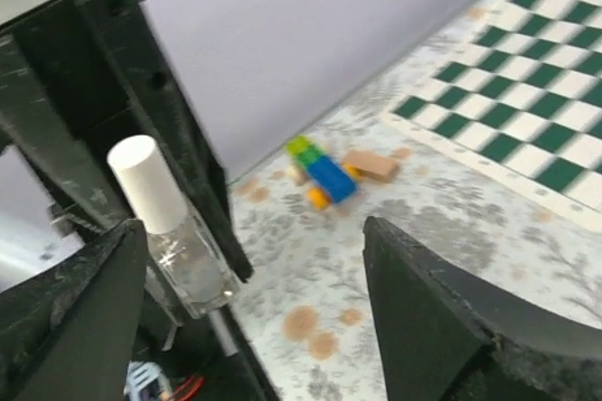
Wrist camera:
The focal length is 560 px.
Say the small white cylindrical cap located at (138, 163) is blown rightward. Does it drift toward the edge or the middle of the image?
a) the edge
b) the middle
b)
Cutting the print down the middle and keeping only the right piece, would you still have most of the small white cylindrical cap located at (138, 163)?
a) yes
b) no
b)
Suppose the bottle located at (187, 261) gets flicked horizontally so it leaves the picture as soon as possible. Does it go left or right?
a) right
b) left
b)
